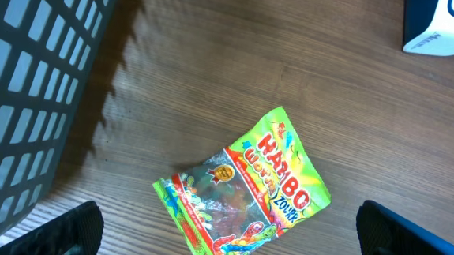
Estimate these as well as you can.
finger alignment to the white barcode scanner at (444, 10):
Right by 25.0 cm / up by 6.1 cm
the white barcode scanner at (444, 10) offset from the gripper tips along pointing direction:
25.6 cm
